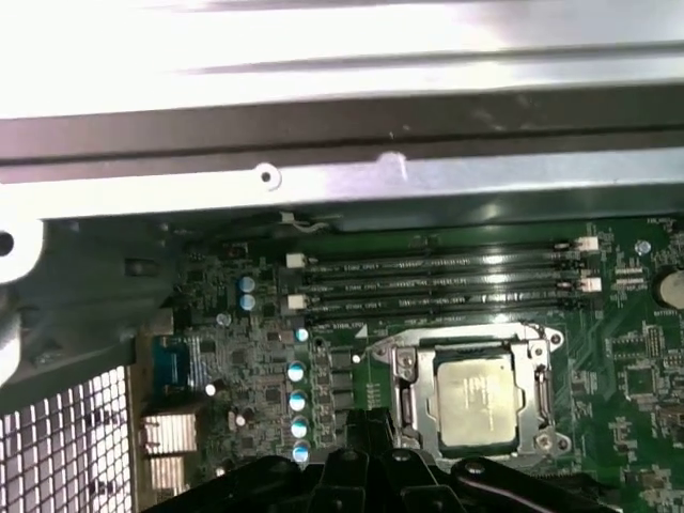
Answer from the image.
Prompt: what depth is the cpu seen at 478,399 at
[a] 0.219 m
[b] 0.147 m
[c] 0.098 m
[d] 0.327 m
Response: a

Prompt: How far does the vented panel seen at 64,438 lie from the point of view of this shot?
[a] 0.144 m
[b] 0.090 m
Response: a

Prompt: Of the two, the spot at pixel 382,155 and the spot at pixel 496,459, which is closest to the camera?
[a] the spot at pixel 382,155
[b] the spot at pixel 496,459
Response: a

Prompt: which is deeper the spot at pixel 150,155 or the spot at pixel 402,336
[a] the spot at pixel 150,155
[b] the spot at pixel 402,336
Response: b

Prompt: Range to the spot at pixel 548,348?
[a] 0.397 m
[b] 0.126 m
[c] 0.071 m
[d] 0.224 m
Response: d

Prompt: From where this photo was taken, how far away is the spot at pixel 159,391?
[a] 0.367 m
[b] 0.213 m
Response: b

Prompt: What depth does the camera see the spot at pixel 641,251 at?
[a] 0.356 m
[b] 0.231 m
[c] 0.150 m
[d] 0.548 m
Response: b

